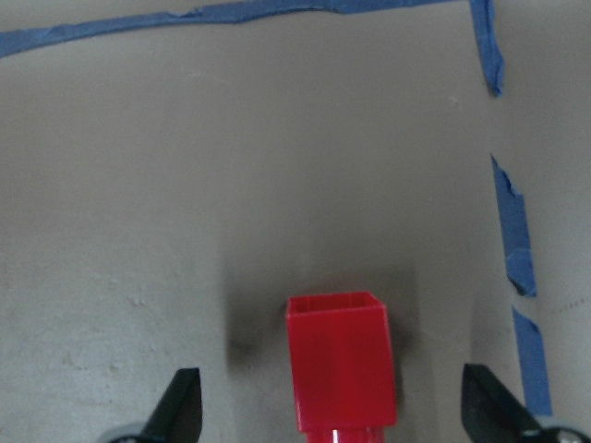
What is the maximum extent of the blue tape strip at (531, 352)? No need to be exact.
38 mm

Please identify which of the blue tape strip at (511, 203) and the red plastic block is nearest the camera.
The red plastic block

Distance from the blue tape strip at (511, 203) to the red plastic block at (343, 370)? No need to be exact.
92 mm

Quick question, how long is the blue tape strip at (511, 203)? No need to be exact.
46 mm

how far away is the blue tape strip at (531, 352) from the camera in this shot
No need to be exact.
164 mm

